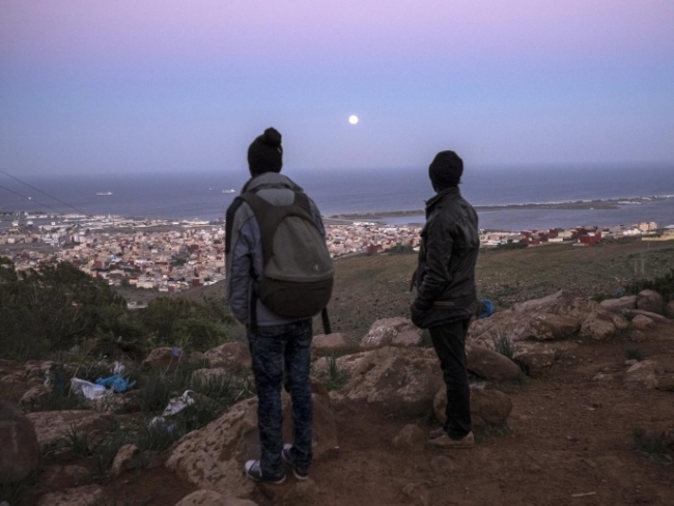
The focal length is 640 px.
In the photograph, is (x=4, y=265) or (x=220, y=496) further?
(x=4, y=265)

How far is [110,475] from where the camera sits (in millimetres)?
4086

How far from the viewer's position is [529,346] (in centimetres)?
697

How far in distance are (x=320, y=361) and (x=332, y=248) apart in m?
30.6

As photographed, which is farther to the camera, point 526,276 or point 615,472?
point 526,276

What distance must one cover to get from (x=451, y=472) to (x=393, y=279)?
21099 millimetres

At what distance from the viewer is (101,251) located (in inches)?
1204

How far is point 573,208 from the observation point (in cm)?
6356

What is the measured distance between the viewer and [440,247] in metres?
4.05

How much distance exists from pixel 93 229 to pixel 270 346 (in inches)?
1793

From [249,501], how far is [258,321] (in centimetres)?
95

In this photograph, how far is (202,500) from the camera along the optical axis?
3.30 m

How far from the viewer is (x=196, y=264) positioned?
30.1 m

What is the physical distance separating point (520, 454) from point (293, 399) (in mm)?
1717

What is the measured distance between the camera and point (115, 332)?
11094mm

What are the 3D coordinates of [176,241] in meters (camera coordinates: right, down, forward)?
(-9.74, -0.72, 38.69)

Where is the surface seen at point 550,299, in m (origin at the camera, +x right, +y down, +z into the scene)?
(2.88, 0.62, 8.62)

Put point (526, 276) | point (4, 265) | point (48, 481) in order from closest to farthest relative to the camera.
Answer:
point (48, 481) < point (4, 265) < point (526, 276)

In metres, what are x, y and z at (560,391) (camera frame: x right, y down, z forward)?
(2.10, 1.30, 5.99)

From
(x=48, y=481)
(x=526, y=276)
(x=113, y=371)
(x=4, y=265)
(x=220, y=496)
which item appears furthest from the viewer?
(x=526, y=276)

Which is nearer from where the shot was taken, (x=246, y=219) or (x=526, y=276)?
(x=246, y=219)

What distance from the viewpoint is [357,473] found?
13.4ft

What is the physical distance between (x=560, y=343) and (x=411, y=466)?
13.3 feet
